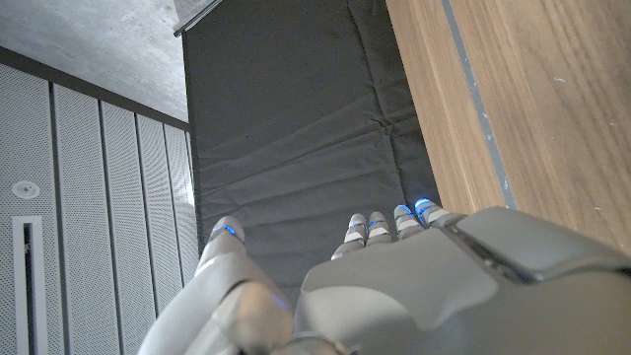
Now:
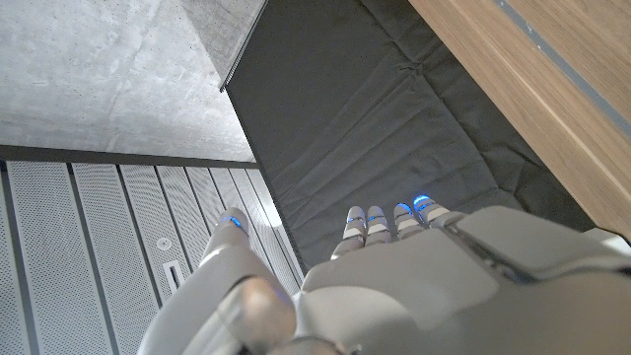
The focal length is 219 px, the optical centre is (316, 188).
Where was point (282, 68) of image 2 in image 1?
[253, 49]
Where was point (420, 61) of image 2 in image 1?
[392, 121]
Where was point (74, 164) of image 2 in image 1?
out of view
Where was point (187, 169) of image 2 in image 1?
[103, 104]
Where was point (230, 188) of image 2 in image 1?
[157, 148]
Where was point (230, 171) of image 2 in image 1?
[164, 127]
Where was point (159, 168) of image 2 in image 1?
[57, 88]
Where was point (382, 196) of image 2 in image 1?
[311, 239]
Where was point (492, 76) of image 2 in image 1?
[449, 183]
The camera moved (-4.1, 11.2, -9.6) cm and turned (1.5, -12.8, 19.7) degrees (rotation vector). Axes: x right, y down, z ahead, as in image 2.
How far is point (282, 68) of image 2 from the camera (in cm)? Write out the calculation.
In image 1: (253, 49)
Lens distortion: small, but non-square pixels can throw off triangulation
Estimated depth ~ 99.0 cm
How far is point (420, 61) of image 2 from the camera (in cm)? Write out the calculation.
In image 1: (392, 121)
Lens distortion: small, but non-square pixels can throw off triangulation
Estimated depth ~ 66.0 cm
